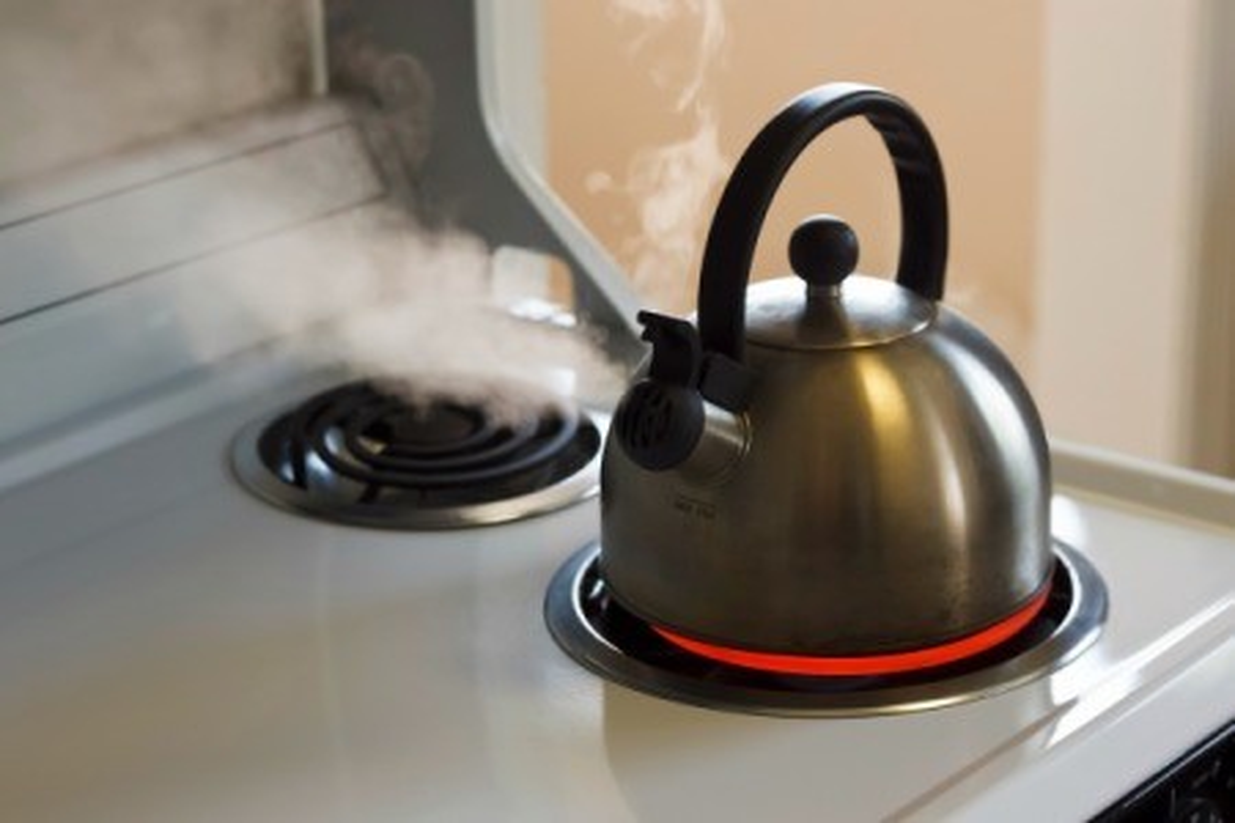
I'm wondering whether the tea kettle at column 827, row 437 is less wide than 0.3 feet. no
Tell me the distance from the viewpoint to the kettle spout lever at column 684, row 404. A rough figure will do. Depth: 4 feet.
